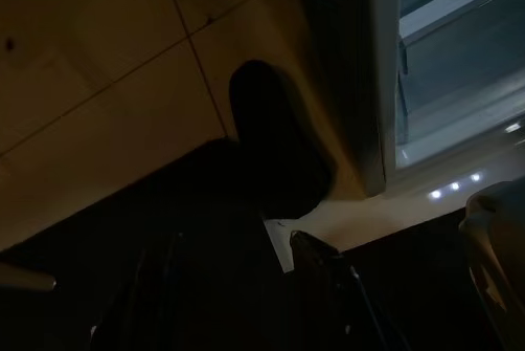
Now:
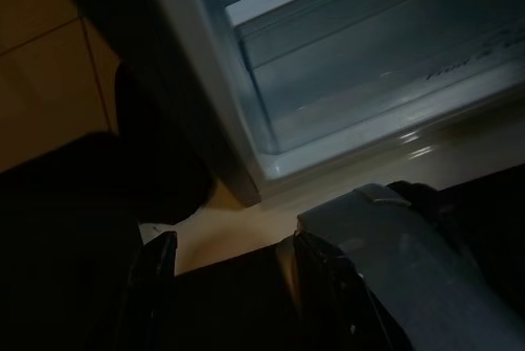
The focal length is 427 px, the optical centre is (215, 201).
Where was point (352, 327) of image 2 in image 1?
on the gripper
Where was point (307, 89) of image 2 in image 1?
[441, 80]
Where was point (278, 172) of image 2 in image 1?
[407, 161]
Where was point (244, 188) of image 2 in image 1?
[375, 178]
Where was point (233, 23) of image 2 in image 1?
[403, 35]
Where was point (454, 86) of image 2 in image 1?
out of view
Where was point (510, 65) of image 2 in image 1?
out of view
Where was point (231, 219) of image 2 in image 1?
[355, 210]
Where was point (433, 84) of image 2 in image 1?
out of view
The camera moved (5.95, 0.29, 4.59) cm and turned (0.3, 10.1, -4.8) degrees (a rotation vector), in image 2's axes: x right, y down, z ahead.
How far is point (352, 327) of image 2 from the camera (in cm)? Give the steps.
In image 1: it moves with the camera, so can't triangulate
Depth ≈ 7.7 cm
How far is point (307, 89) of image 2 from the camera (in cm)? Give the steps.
In image 1: (441, 80)
Lens distortion: small
Corrected for the turn = (441, 80) rotated by (-0.3, -10.1, 4.8) degrees = (360, 106)
Parallax in x = 360 - 307 = 53 px
Pixels from centre = 360 - 215 = 145 px
Depth = (focal length × move right - pixels from centre × move ahead) / parallax = (427 × 5.95 - 145 × 4.59) / 53 = (2540.65 - 665.55) / 53 = 1875.1 / 53 = 35.4 cm
